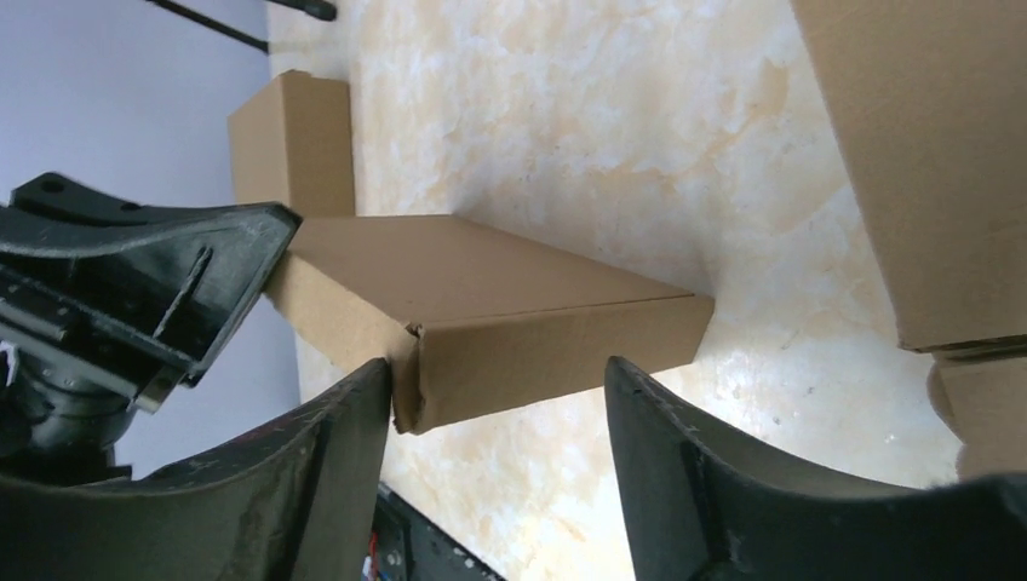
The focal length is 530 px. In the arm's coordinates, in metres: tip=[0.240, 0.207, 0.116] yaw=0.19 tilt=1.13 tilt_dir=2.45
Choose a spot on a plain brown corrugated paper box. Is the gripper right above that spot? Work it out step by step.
Plain brown corrugated paper box: pixel (918, 59)
Going straight down, the gripper lands at: (499, 366)
Gap right in the image ≈ 0.073 m
Gap up in the image ≈ 0.080 m
Image right, in the arm's axes = (cos(yaw), sin(yaw)) = (cos(0.19), sin(0.19)) = (0.982, 0.189)
Image up, in the arm's axes = (-sin(yaw), cos(yaw)) = (-0.189, 0.982)
Move = gap right × image right + gap up × image up = 0.073 × (0.982, 0.189) + 0.080 × (-0.189, 0.982) = (0.057, 0.092) m
New position = tip + move = (0.240, 0.207) + (0.057, 0.092) = (0.297, 0.299) m
Length of the move = √(0.057² + 0.092²) = 0.108 m
Lined up (within 0.02 m)? 0.108 ≥ 0.02, so no
